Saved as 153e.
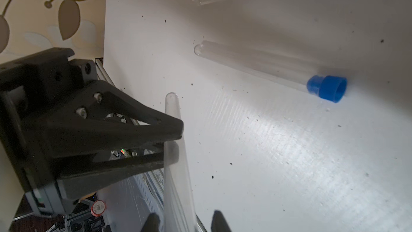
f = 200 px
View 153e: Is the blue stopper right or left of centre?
Right
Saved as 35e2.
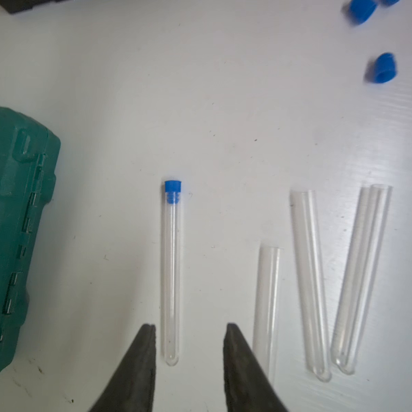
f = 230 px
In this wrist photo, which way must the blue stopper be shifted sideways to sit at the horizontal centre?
Left
